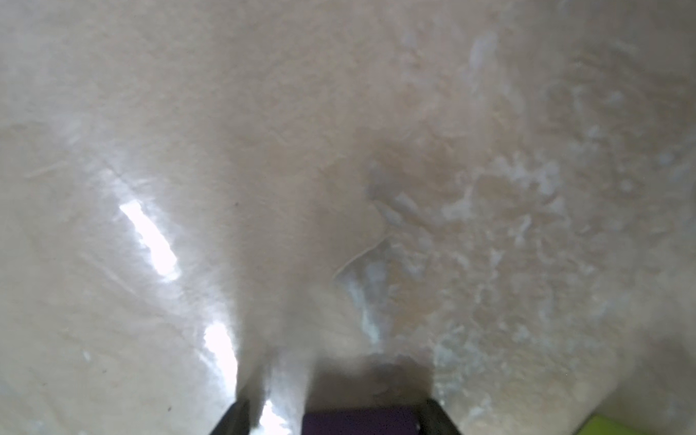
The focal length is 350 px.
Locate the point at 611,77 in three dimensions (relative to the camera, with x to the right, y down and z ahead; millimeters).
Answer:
(52, -26, 70)

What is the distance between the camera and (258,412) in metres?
0.09

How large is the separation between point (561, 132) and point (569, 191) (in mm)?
13

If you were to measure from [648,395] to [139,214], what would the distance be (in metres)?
0.14

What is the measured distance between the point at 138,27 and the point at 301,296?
6.1 centimetres

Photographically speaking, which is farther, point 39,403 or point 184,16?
point 39,403

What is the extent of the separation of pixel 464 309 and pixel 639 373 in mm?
52

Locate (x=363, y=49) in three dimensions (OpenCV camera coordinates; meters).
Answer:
(0.003, -0.030, 0.066)

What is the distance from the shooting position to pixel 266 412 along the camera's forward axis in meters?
0.09

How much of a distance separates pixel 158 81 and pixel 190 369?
6.5 cm

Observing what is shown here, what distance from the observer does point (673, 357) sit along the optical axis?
0.304 feet

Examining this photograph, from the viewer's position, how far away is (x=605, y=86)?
0.07 m

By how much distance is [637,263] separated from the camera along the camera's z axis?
0.08m

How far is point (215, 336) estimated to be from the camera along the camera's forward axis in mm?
84

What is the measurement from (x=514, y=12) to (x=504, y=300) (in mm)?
58

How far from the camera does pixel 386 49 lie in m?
0.07

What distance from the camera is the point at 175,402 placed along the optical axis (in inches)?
3.55

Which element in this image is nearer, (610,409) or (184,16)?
(184,16)

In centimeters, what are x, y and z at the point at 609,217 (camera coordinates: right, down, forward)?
(5.8, 0.0, 8.0)

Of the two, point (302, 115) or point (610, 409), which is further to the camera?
point (610, 409)

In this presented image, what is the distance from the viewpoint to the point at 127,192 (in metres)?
0.07
